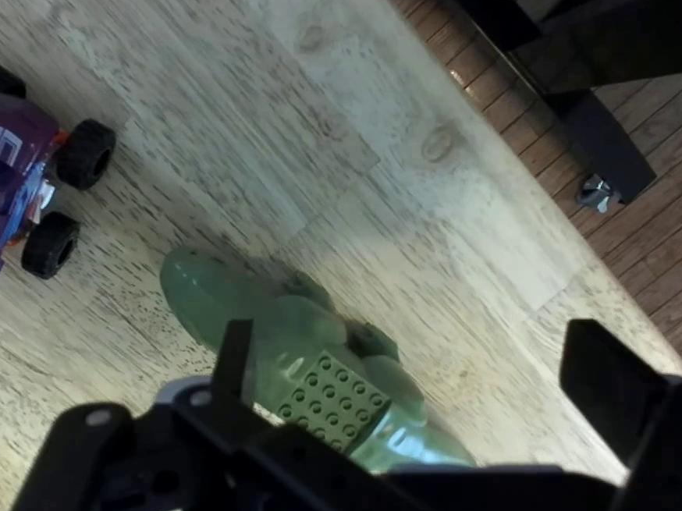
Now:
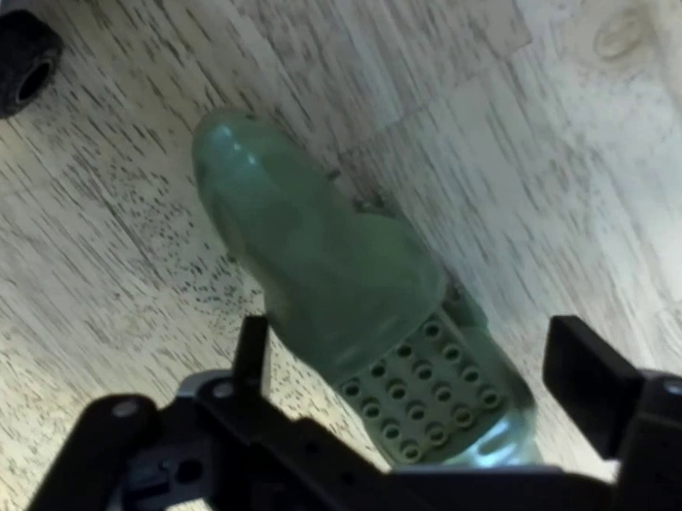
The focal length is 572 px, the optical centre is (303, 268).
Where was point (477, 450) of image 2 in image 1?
[377, 437]
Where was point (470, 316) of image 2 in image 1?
[381, 347]
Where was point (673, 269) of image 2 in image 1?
[526, 288]
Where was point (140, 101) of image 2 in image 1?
[134, 247]
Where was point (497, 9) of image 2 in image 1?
[352, 145]
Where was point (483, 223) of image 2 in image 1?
[380, 282]
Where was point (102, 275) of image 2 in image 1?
[128, 365]
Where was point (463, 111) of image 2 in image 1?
[346, 212]
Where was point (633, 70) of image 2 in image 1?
[454, 164]
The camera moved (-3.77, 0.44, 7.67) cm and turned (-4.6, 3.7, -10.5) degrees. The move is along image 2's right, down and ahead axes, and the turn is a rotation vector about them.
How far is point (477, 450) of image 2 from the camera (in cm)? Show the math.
Same point in image 1: (377, 437)
Lens distortion: small
Corrected for the turn = (377, 437) rotated by (4.6, -3.7, 10.5) degrees = (312, 395)
Parallax in x = 312 - 477 = -165 px
Pixels from centre = 312 - 303 = 9 px
Depth = (focal length * move right - pixels from centre * move ahead) / parallax = (572 * (-3.77) - 9 * 7.67) / (-165) = (-2156.44 - 69.03) / (-165) = -2225.47 / (-165) = 13.5 cm
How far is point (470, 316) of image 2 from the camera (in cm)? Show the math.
Same point in image 1: (381, 347)
Lens distortion: small
Corrected for the turn = (381, 347) rotated by (4.6, -3.7, 10.5) degrees = (332, 310)
Parallax in x = 332 - 470 = -138 px
Pixels from centre = 332 - 303 = 29 px
Depth = (focal length * move right - pixels from centre * move ahead) / parallax = (572 * (-3.77) - 29 * 7.67) / (-138) = (-2156.44 - 222.43) / (-138) = -2378.87 / (-138) = 17.2 cm
